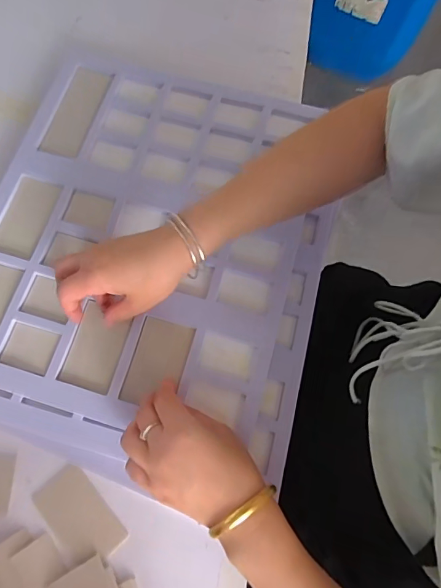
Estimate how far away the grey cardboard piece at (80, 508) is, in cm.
40.6
